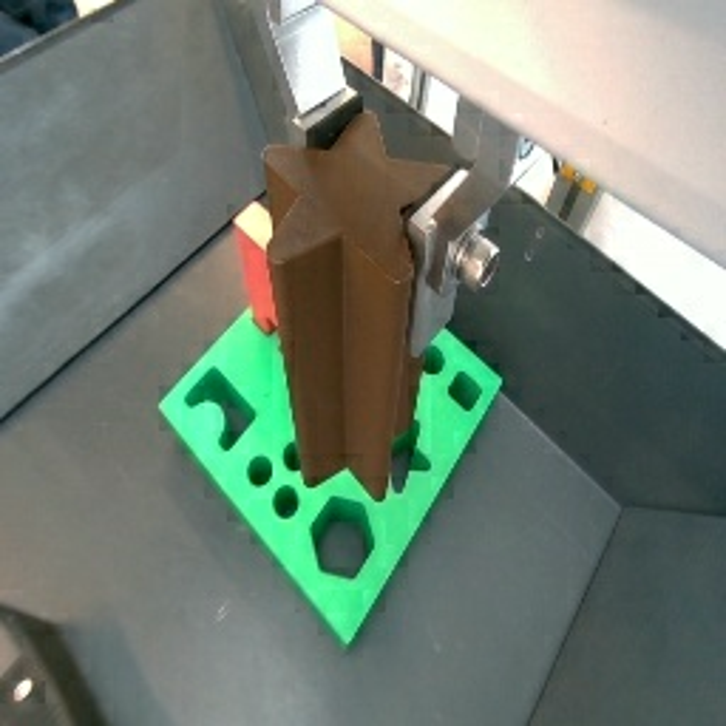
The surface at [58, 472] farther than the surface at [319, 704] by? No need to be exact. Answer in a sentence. The distance from the camera to the surface at [58, 472] exceeds that to the surface at [319, 704] by 3 in.
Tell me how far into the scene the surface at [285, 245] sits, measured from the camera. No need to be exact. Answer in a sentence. Judging by eye, the surface at [285, 245] is 4 in from the camera.
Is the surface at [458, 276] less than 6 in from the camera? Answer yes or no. Yes
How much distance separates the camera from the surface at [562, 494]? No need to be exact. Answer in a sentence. From the viewpoint of this photo, the surface at [562, 494] is 17 in away.
